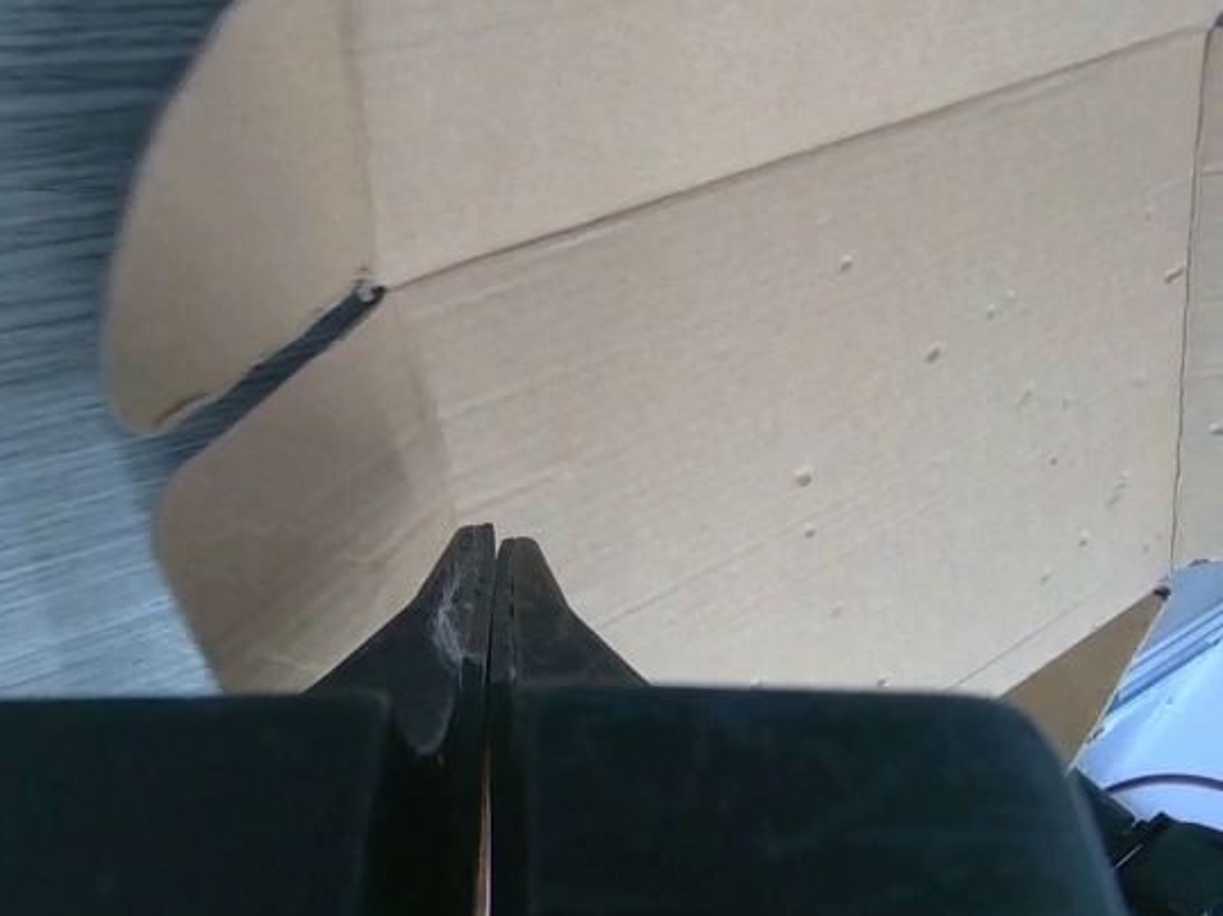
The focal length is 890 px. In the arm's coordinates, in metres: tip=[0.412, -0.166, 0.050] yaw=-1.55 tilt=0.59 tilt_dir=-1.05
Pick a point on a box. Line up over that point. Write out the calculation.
Box: at (780, 221)
Spot straight below the gripper: (423, 466)
Error right in the picture: about 0.085 m
Error up in the picture: about 0.031 m
Picture right, in the arm's axes = (cos(yaw), sin(yaw)) = (cos(-1.55), sin(-1.55)) = (0.021, -1.000)
Picture up, in the arm's axes = (-sin(yaw), cos(yaw)) = (1.000, 0.021)
Move = error right * picture right + error up * picture up = 0.085 * (0.021, -1.000) + 0.031 * (1.000, 0.021) = (0.033, -0.084) m
New position = tip + move = (0.412, -0.166) + (0.033, -0.084) = (0.445, -0.250) m
Length of the move = sqrt(0.033^2 + (-0.084)^2) = 0.090 m
Lined up before moving (within 0.02 m)? 0.090 >= 0.02, so no
